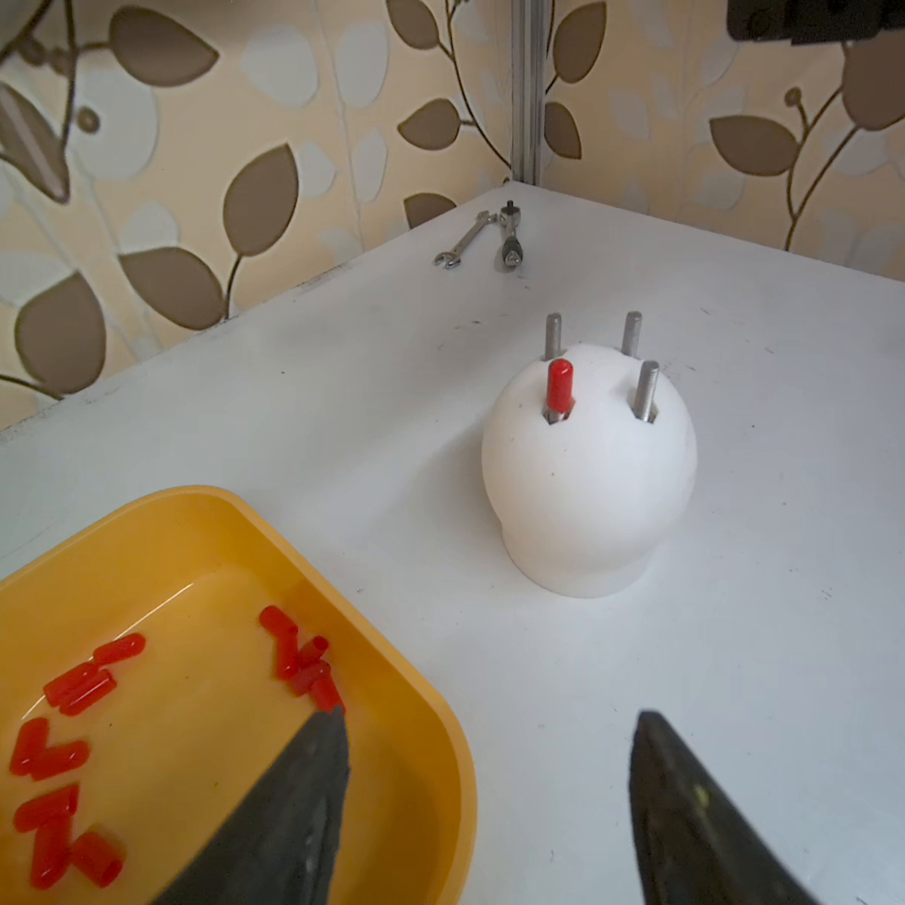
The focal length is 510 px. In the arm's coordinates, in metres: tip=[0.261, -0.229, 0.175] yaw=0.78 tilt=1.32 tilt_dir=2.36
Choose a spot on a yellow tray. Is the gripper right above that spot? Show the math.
Yellow tray: at (172, 508)
Where the gripper would land: below the image
Error right in the image ≈ -0.180 m
Error up in the image ≈ 0.155 m
Image right, in the arm's axes = (cos(yaw), sin(yaw)) = (cos(0.78), sin(0.78)) = (0.711, 0.703)
Image up, in the arm's axes = (-sin(yaw), cos(yaw)) = (-0.703, 0.711)
Move = error right · image right + error up · image up = -0.180 · (0.711, 0.703) + 0.155 · (-0.703, 0.711) = (-0.237, -0.016) m
New position = tip + move = (0.261, -0.229) + (-0.237, -0.016) = (0.024, -0.245) m
Distance to move = √((-0.237)² + (-0.016)²) = 0.238 m
Lined up (within 0.02 m)? 0.238 ≥ 0.02, so no
